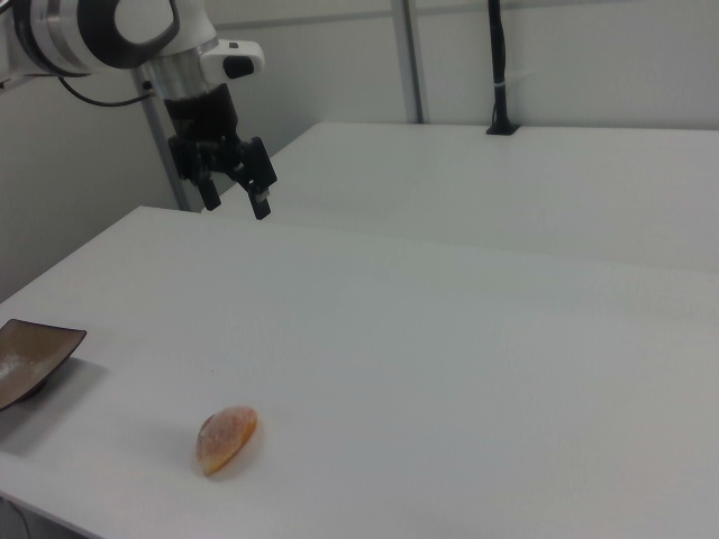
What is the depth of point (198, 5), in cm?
72.9
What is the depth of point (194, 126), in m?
0.778
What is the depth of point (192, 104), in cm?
76.5
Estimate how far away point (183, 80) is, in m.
0.743
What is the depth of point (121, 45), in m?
0.646
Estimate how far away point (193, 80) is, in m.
0.746
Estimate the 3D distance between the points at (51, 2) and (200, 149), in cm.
23.7
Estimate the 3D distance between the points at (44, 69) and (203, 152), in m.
0.197
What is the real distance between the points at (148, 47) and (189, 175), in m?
0.235
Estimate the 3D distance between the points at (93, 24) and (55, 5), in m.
0.047
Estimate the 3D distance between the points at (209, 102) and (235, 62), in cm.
5.4
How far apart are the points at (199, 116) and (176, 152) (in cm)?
10.6
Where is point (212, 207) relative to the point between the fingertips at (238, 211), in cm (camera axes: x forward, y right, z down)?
2.0, -3.8, -0.8
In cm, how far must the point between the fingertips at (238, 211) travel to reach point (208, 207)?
4.5
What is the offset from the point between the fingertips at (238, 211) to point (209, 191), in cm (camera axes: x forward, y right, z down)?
1.1, -4.0, -2.7
